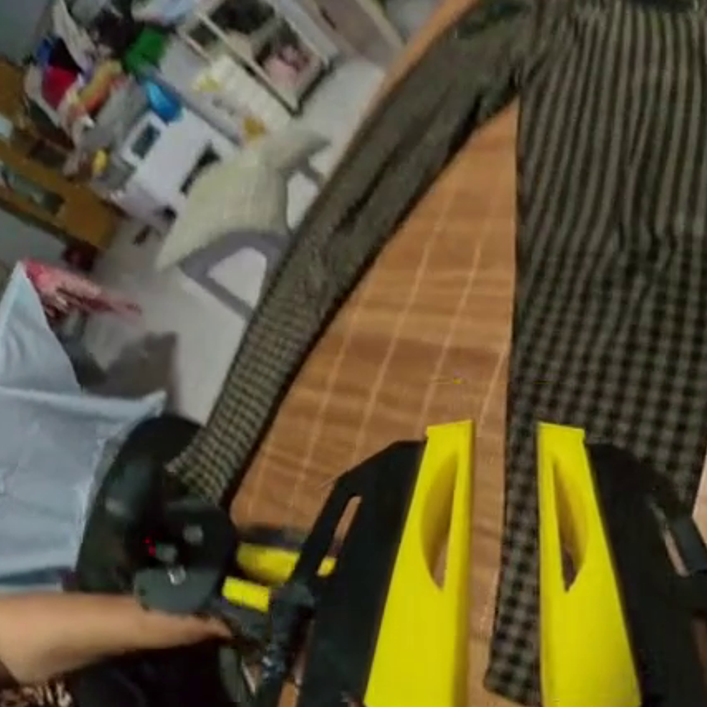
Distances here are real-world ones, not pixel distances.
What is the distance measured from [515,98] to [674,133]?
238 mm

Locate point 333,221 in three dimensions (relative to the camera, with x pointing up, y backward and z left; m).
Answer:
(0.188, -0.674, 0.034)

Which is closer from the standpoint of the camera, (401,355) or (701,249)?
(701,249)

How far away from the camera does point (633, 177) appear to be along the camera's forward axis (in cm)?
39.3

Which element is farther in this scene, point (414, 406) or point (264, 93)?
point (264, 93)

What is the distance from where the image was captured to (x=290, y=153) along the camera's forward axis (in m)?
1.20

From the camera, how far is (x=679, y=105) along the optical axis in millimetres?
402

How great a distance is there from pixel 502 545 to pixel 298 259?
0.49 m

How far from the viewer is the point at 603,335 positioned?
360mm

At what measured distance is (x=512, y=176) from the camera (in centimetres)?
51.1

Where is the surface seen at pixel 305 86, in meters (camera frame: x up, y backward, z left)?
(1.491, -2.512, 0.354)

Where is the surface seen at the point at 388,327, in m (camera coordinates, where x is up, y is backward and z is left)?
(0.031, -0.536, -0.038)

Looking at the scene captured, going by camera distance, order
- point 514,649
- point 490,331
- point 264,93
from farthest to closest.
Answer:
point 264,93, point 490,331, point 514,649

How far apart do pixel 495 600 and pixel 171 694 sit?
39.2 cm

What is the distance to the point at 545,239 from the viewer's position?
43.9cm

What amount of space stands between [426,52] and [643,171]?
0.54 meters

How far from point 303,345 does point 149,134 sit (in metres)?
2.40

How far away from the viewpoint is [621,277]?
14.51 inches

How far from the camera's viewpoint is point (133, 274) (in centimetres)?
337.4

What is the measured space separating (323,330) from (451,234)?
0.20 m

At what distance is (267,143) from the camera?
3.955 ft

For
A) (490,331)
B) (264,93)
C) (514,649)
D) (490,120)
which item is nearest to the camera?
(514,649)

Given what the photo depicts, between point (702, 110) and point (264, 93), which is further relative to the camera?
point (264, 93)
